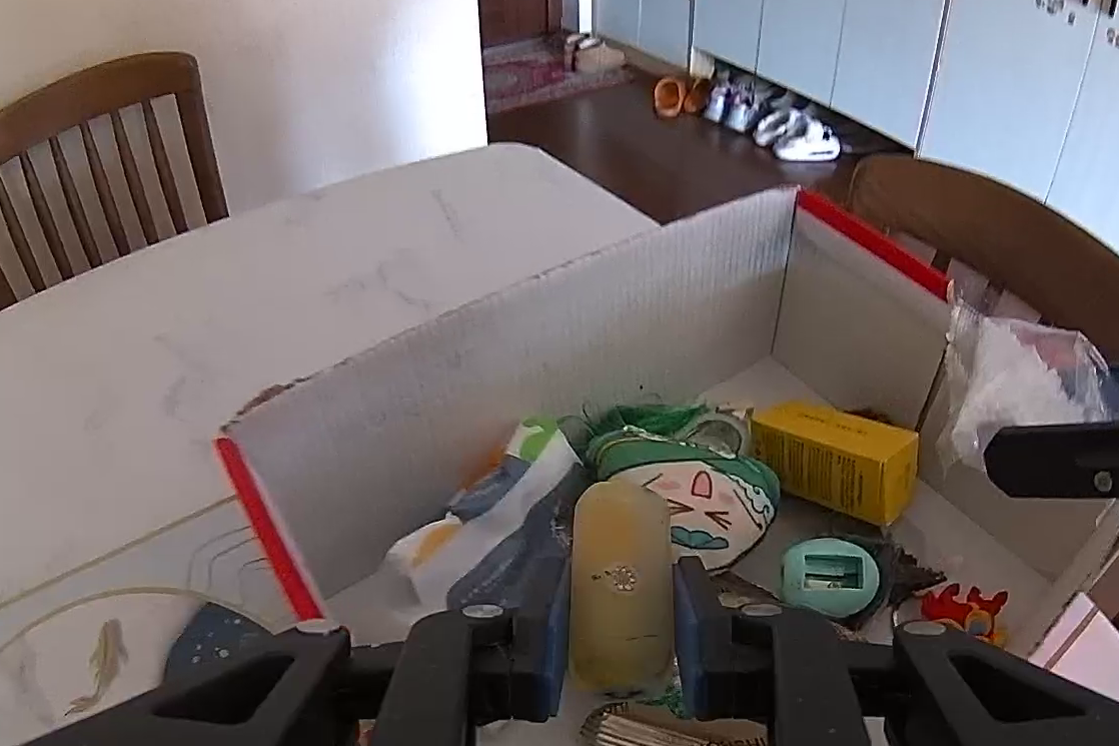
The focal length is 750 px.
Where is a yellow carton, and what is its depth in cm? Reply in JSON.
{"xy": [834, 459], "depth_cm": 30.2}
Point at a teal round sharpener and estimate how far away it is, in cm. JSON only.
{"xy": [830, 581], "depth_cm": 27.3}
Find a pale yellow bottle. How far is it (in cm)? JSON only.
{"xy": [620, 581], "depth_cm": 14.4}
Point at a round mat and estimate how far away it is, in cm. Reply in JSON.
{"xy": [76, 661], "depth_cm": 26.4}
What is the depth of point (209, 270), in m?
0.48
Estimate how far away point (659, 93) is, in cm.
251.0
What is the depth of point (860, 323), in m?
0.35
